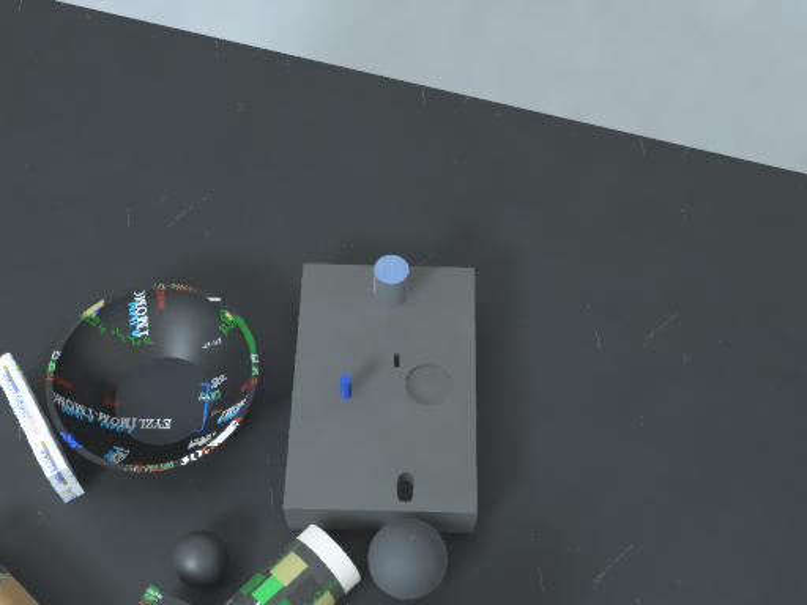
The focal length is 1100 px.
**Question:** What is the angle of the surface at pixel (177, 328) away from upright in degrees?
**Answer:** approximately 41°

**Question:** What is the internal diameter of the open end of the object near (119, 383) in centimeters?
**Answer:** approximately 15.1 centimetres

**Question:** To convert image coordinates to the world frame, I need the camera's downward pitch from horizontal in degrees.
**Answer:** approximately 59°

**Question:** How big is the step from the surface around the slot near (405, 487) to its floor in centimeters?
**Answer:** approximately 1.5 centimetres

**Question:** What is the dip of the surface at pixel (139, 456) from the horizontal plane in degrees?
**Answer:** approximately 51°

